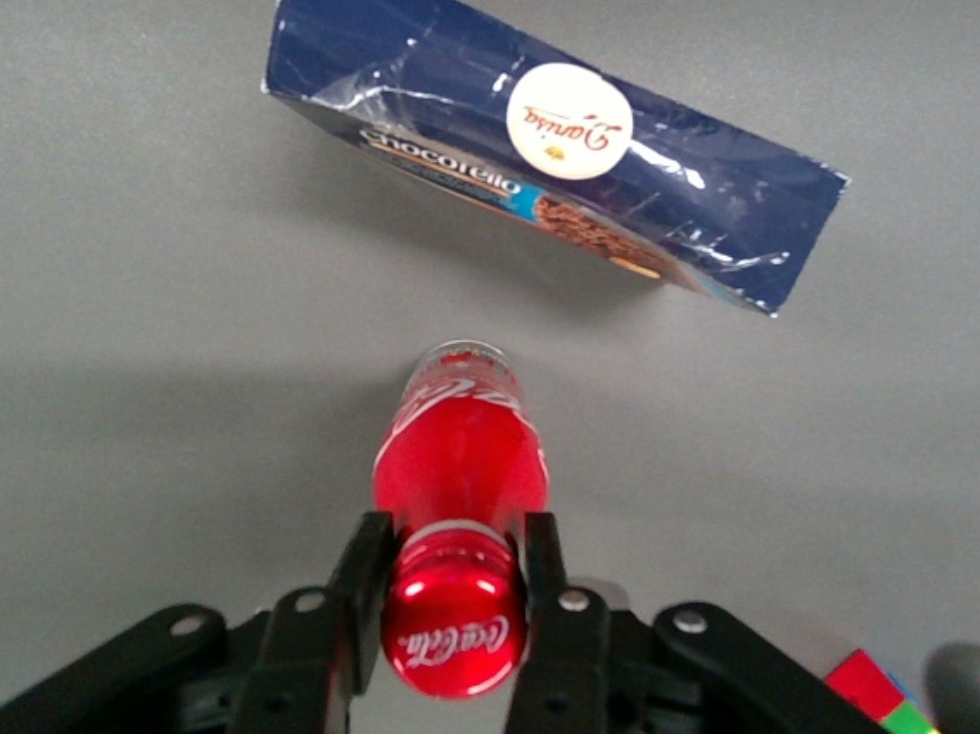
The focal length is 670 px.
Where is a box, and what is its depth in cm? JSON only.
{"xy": [562, 168], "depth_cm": 17.4}
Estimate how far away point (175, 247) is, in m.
0.293
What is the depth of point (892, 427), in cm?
31.1
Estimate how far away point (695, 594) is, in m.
0.320
